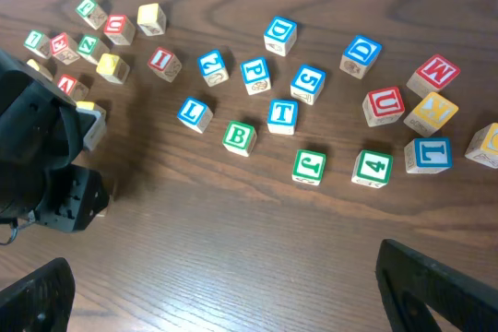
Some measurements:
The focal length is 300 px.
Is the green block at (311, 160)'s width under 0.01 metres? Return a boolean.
False
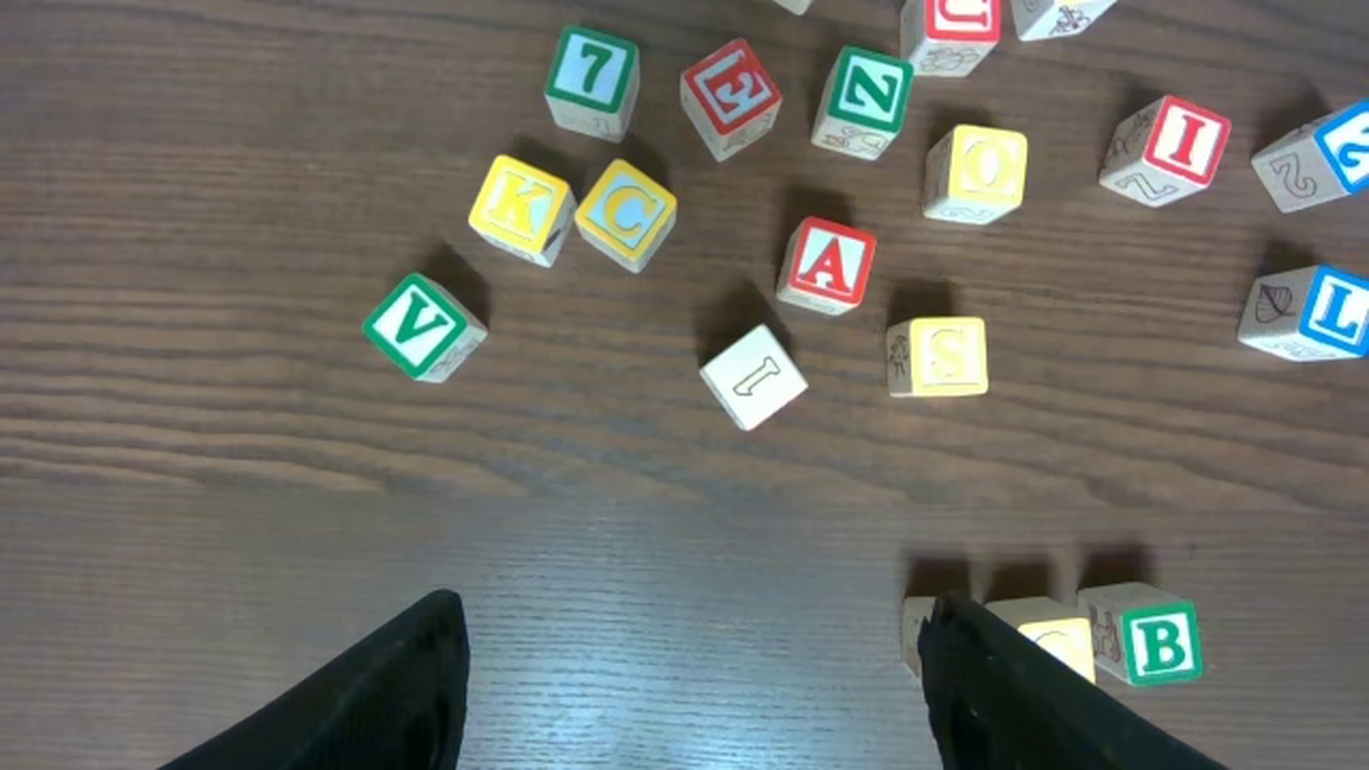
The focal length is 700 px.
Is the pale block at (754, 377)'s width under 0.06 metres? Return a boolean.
True
